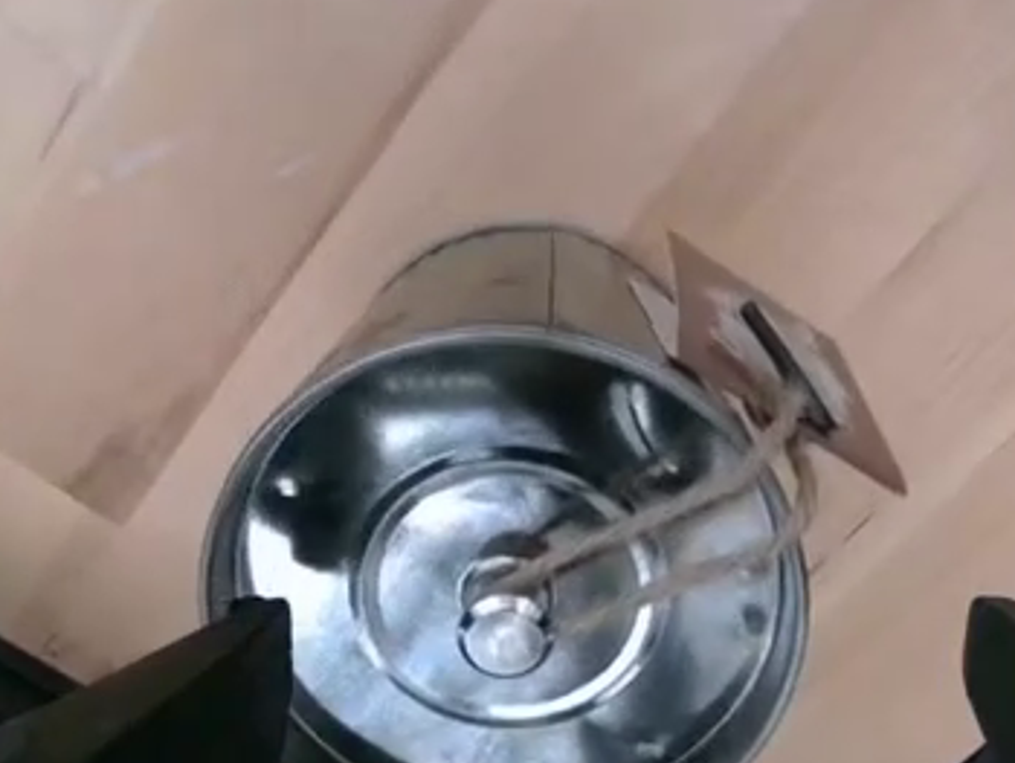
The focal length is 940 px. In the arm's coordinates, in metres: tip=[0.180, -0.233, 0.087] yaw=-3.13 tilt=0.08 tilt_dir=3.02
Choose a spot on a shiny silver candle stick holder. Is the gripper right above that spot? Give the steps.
Shiny silver candle stick holder: at (503, 535)
Going straight down, the gripper lands at: (624, 588)
Offset right in the picture ~ -0.015 m
Offset up in the picture ~ 0.007 m
Picture right, in the arm's axes = (cos(yaw), sin(yaw)) = (cos(-3.13), sin(-3.13)) = (-1.000, -0.012)
Picture up, in the arm's axes = (-sin(yaw), cos(yaw)) = (0.012, -1.000)
Move = offset right * picture right + offset up * picture up = -0.015 * (-1.000, -0.012) + 0.007 * (0.012, -1.000) = (0.015, -0.007) m
Goal = tip + move = (0.180, -0.233) + (0.015, -0.007) = (0.195, -0.240) m
Length of the move = sqrt(0.015**2 + (-0.007)**2) = 0.017 m
Lined up (within 0.02 m)? 0.017 < 0.02, so yes
